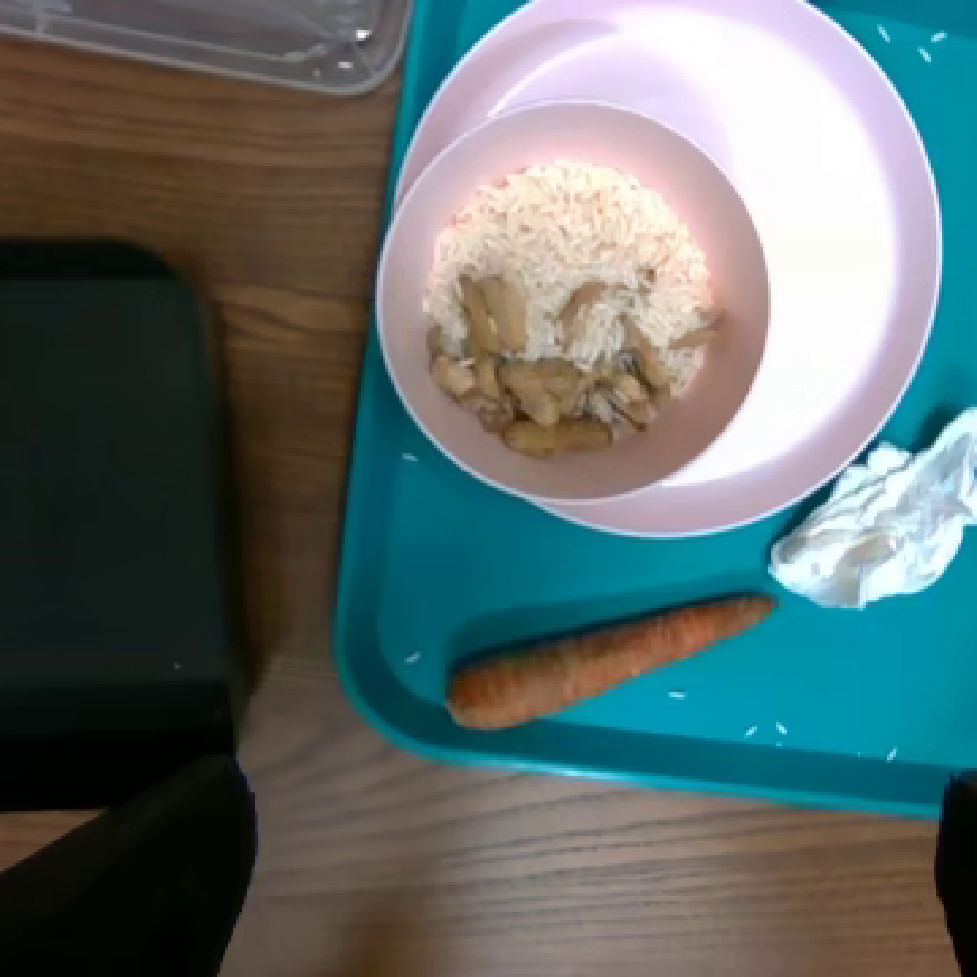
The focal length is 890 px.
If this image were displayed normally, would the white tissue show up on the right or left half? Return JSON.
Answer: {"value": "right"}
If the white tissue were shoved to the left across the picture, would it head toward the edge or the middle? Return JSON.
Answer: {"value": "the middle"}
